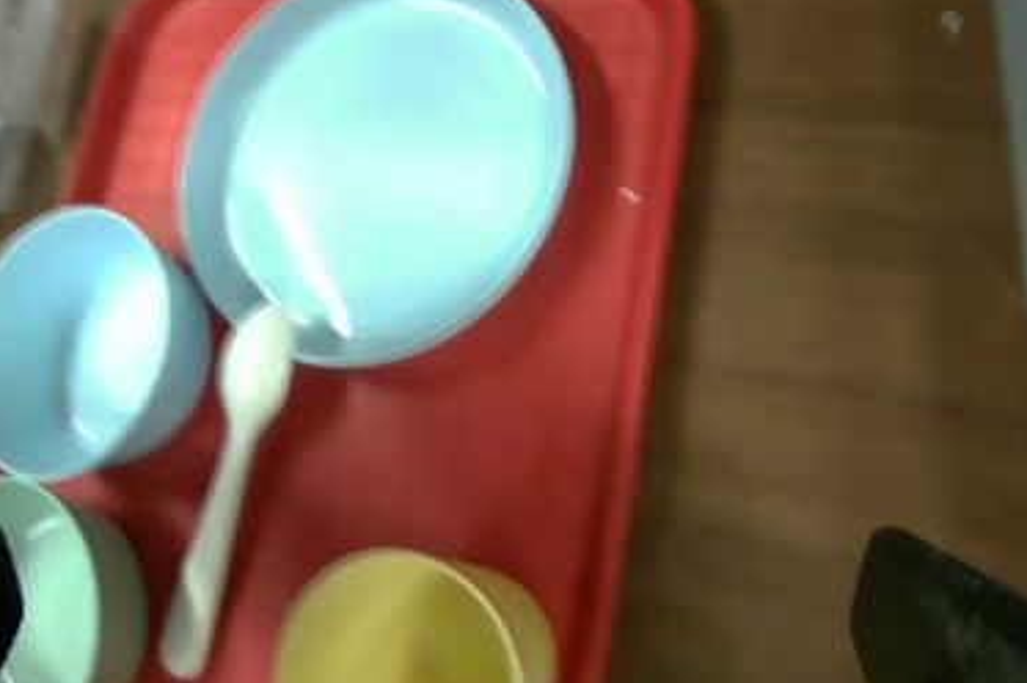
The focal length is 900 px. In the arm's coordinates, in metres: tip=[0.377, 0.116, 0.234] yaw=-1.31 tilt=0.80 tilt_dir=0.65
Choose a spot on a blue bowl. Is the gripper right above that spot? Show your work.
Blue bowl: at (83, 337)
Spot straight below the gripper: (678, 531)
Gap right in the image ≈ -0.276 m
Gap up in the image ≈ 0.086 m
Image right, in the arm's axes = (cos(yaw), sin(yaw)) = (cos(-1.31), sin(-1.31)) = (0.258, -0.966)
Image up, in the arm's axes = (-sin(yaw), cos(yaw)) = (0.966, 0.258)
Move = gap right × image right + gap up × image up = -0.276 × (0.258, -0.966) + 0.086 × (0.966, 0.258) = (0.012, 0.289) m
New position = tip + move = (0.377, 0.116) + (0.012, 0.289) = (0.389, 0.405) m
Length of the move = √(0.012² + 0.289²) = 0.289 m
Lined up (within 0.02 m)? 0.289 ≥ 0.02, so no
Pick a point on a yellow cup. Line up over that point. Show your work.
Yellow cup: at (419, 654)
Spot straight below the gripper: (678, 531)
Gap right in the image ≈ -0.090 m
Gap up in the image ≈ -0.042 m
Image right, in the arm's axes = (cos(yaw), sin(yaw)) = (cos(-1.31), sin(-1.31)) = (0.258, -0.966)
Image up, in the arm's axes = (-sin(yaw), cos(yaw)) = (0.966, 0.258)
Move = gap right × image right + gap up × image up = -0.090 × (0.258, -0.966) + (-0.042) × (0.966, 0.258) = (-0.064, 0.076) m
New position = tip + move = (0.377, 0.116) + (-0.064, 0.076) = (0.313, 0.192) m
Length of the move = √((-0.064)² + 0.076²) = 0.099 m
Already lined up (within 0.02 m)? 0.099 ≥ 0.02, so no
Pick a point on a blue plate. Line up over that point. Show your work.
Blue plate: at (384, 133)
Spot straight below the gripper: (678, 531)
Gap right in the image ≈ -0.116 m
Gap up in the image ≈ 0.168 m
Image right, in the arm's axes = (cos(yaw), sin(yaw)) = (cos(-1.31), sin(-1.31)) = (0.258, -0.966)
Image up, in the arm's axes = (-sin(yaw), cos(yaw)) = (0.966, 0.258)
Move = gap right × image right + gap up × image up = -0.116 × (0.258, -0.966) + 0.168 × (0.966, 0.258) = (0.132, 0.155) m
New position = tip + move = (0.377, 0.116) + (0.132, 0.155) = (0.509, 0.271) m
Length of the move = √(0.132² + 0.155²) = 0.204 m
Already lined up (within 0.02 m)? 0.204 ≥ 0.02, so no
